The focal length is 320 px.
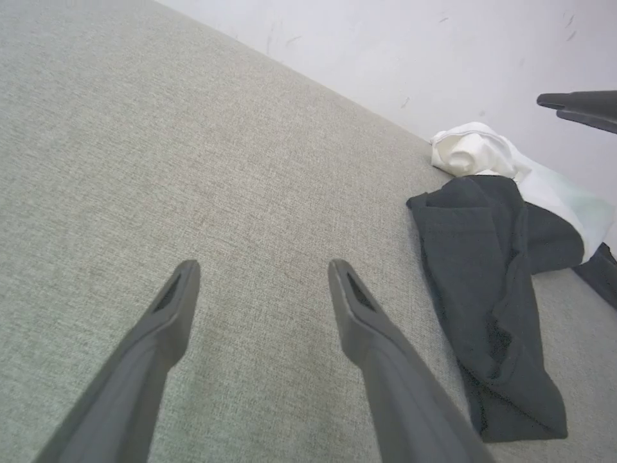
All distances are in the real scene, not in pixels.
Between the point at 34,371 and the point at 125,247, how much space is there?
61mm

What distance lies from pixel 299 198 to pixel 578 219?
246mm

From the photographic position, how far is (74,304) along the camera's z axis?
0.13m

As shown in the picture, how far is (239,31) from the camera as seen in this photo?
520 mm

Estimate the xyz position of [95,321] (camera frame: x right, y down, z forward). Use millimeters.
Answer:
(-92, 39, 127)

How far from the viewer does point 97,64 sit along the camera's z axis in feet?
0.71

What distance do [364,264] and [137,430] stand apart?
0.16 meters

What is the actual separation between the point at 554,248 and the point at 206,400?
0.966 feet

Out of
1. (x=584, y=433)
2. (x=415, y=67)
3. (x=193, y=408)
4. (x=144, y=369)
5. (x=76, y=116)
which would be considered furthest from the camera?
(x=415, y=67)

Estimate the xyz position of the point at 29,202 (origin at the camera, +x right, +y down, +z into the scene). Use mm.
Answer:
(-135, -14, 137)

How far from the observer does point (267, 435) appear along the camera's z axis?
0.452ft

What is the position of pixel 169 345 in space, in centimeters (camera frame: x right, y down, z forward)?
(-3.5, 2.9, 7.6)

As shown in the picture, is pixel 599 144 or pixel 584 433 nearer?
pixel 584 433

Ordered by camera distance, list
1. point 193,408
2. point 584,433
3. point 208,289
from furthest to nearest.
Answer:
point 584,433, point 208,289, point 193,408

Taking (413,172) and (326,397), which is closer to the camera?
(326,397)

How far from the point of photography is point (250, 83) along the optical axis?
298mm

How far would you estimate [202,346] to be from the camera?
0.14 m

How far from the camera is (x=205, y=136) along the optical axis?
214 millimetres

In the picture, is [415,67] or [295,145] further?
[415,67]

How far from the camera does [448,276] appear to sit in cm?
21.5

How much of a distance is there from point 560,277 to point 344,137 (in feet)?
0.78

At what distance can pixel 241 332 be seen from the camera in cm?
15.1

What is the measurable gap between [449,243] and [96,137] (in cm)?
23.7
